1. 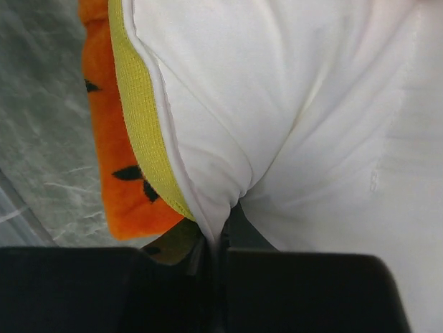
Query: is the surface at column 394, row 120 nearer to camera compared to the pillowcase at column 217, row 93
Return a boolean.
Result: false
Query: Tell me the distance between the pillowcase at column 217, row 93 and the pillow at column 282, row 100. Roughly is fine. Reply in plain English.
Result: Roughly 0.04 meters in a straight line.
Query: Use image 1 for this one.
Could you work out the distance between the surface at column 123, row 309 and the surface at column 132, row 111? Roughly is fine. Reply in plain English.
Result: Somewhere around 0.08 meters.
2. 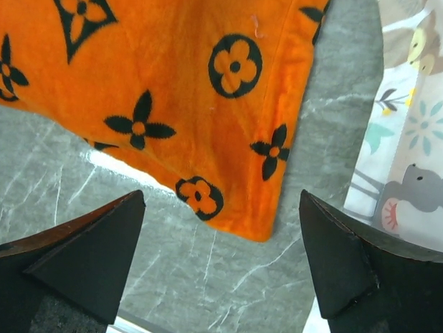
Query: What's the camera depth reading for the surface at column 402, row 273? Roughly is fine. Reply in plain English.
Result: Roughly 0.06 meters.
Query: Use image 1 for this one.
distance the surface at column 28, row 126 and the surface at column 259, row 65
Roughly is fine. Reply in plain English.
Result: It comes to 0.19 meters.
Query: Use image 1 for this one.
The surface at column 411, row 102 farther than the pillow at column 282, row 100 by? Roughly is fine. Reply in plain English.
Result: Approximately 0.03 meters.
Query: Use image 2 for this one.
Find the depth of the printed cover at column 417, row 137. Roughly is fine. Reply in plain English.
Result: That's 0.21 meters.
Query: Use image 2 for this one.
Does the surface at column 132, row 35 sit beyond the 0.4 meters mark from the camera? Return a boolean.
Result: false
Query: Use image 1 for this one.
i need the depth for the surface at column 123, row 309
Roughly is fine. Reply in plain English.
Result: Estimated at 0.03 meters.
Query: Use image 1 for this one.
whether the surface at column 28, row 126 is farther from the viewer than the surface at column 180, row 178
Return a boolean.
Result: true
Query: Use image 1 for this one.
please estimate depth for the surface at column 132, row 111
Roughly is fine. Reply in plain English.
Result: Looks like 0.10 meters.
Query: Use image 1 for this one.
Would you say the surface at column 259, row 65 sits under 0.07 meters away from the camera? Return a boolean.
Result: false
